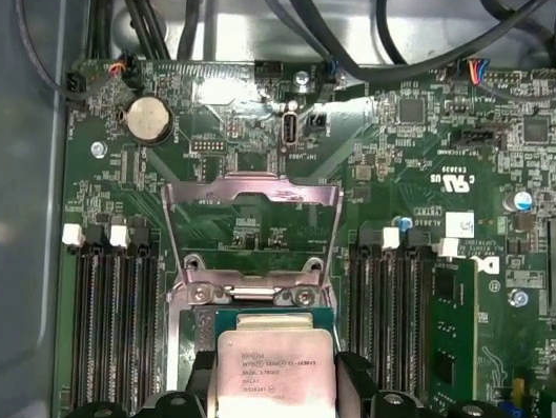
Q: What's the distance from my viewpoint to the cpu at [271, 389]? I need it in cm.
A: 15.3 cm
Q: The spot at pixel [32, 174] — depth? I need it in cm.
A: 16.8 cm
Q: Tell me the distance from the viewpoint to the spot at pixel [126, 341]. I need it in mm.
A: 185 mm
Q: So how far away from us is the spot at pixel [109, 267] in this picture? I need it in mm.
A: 185 mm
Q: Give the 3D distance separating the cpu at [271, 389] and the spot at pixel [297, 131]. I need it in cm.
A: 10.4 cm
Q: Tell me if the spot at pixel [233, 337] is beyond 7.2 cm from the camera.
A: yes
